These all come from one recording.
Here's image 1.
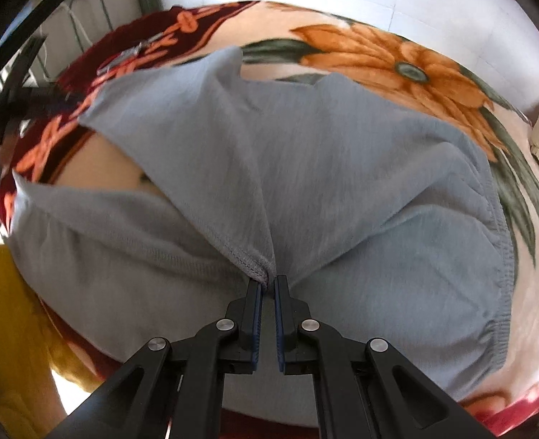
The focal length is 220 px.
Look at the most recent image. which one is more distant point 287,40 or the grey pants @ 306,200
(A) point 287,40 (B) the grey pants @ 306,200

(A)

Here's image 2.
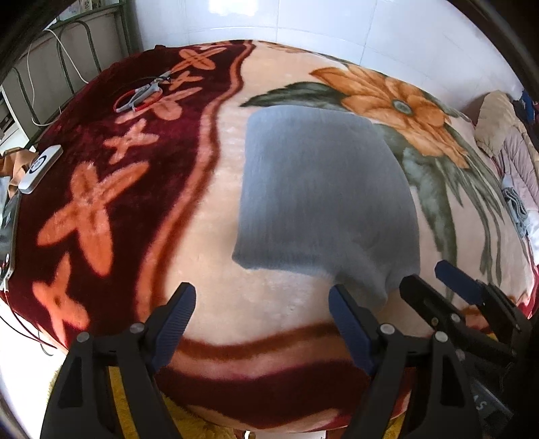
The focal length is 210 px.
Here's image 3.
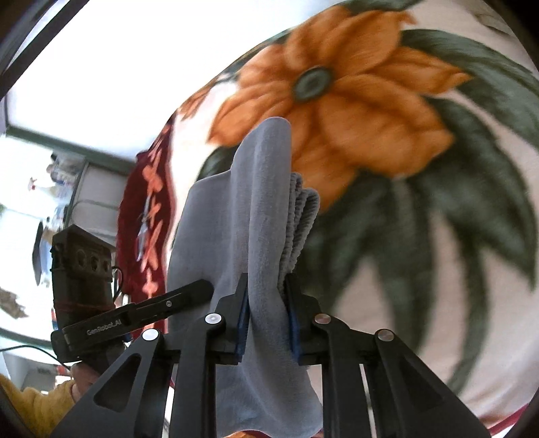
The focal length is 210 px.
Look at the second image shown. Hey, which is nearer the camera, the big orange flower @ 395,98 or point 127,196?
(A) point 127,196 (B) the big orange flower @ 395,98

(A)

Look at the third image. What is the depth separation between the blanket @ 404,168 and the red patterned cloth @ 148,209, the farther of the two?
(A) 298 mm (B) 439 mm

(B)

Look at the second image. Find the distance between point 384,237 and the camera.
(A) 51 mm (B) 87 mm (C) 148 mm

(C)

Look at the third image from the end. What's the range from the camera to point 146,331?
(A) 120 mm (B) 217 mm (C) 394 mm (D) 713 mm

(A)

